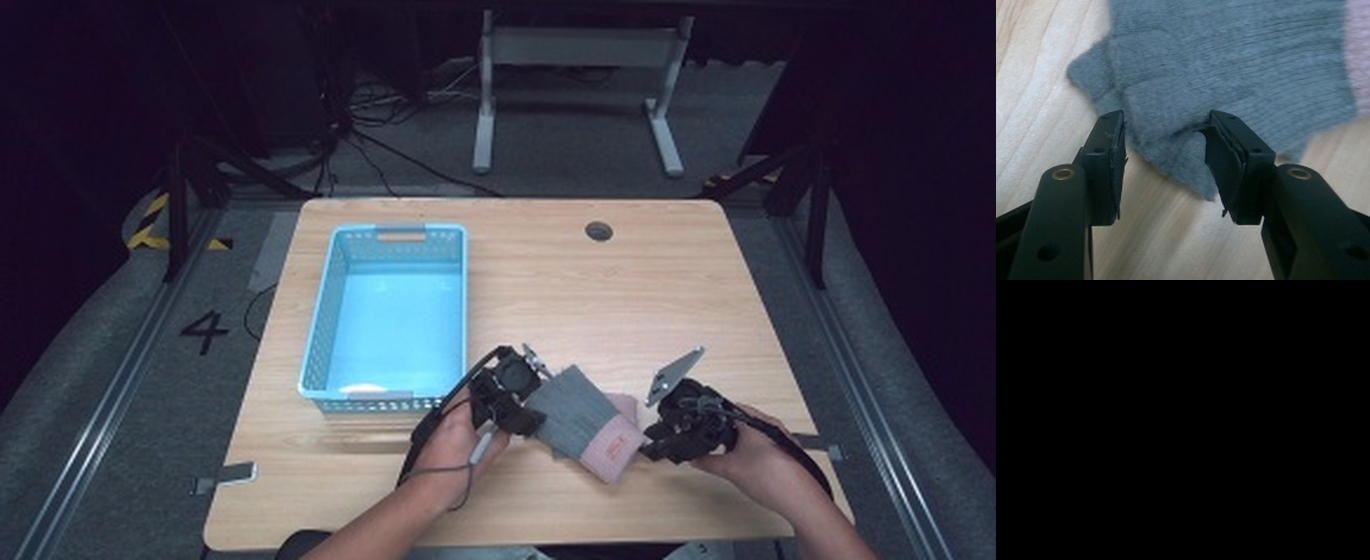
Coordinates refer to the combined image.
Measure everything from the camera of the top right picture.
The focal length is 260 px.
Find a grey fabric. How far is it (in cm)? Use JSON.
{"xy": [1231, 60], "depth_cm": 11.1}
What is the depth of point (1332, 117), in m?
0.123
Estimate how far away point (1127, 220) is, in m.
0.120
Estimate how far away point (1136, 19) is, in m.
0.112
